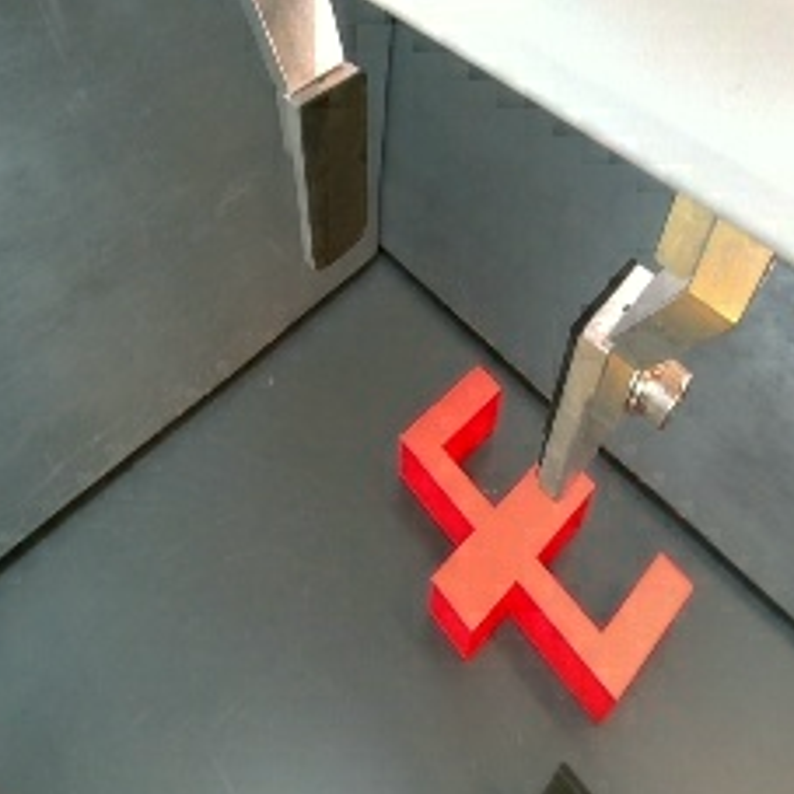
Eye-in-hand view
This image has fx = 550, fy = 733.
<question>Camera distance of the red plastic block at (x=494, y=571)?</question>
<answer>About 28cm</answer>
